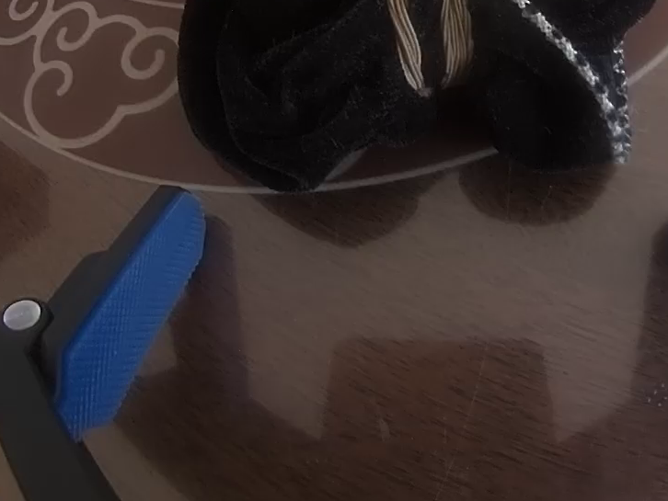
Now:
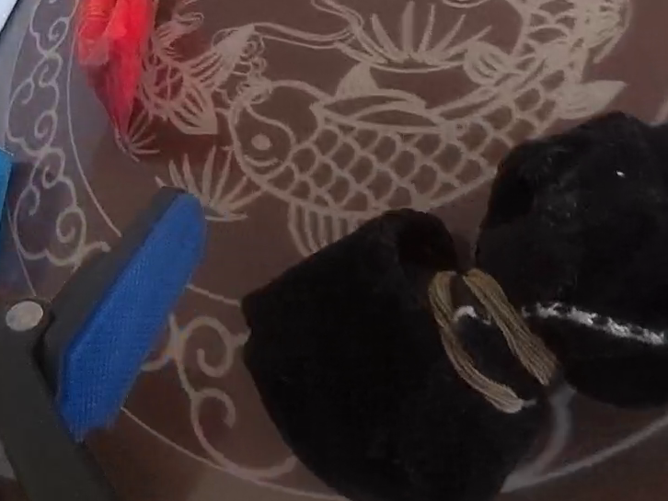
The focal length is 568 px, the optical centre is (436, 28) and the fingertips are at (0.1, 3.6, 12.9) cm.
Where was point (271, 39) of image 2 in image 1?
out of view
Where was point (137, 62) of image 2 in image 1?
out of view
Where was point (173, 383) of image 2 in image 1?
[24, 56]
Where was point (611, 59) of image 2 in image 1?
out of view
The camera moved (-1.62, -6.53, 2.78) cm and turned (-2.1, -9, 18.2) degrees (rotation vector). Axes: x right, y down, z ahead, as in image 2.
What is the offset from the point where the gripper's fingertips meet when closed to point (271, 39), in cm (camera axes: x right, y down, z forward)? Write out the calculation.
In image 1: out of view, so can't triangulate
Depth ≈ 18.1 cm
Right of the camera ≈ -5.4 cm
Down from the camera ≈ 0.3 cm
Offset = (right, down, depth) − fingertips = (-5.4, 0.3, 18.1) − (0.1, 3.6, 12.9) = (-5.5, -3.3, 5.2) cm
Between the fingers? no
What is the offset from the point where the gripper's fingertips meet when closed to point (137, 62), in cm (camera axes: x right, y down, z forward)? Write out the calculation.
In image 1: out of view, so can't triangulate
Depth ≈ 18.2 cm
Right of the camera ≈ -10.6 cm
Down from the camera ≈ 1.2 cm
Offset = (right, down, depth) − fingertips = (-10.6, 1.2, 18.2) − (0.1, 3.6, 12.9) = (-10.7, -2.4, 5.3) cm
Between the fingers? no
